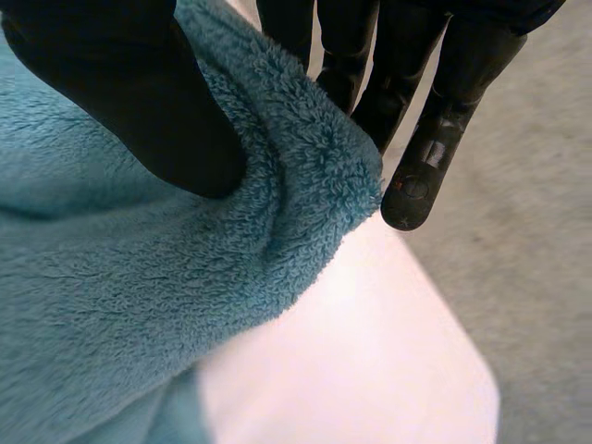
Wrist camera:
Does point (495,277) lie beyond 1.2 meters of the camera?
no
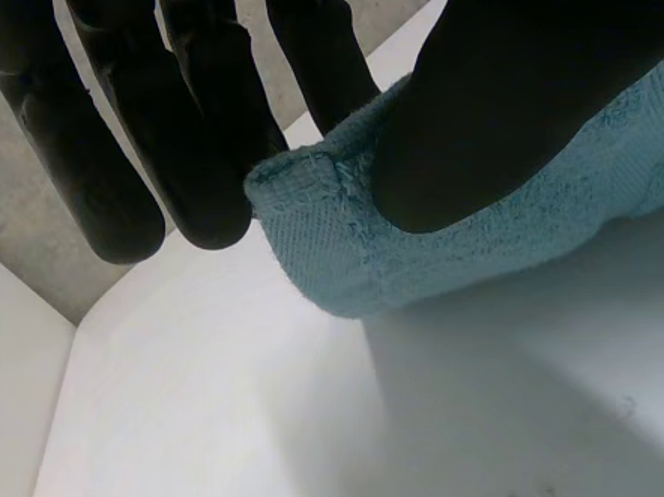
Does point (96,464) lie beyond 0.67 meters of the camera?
no
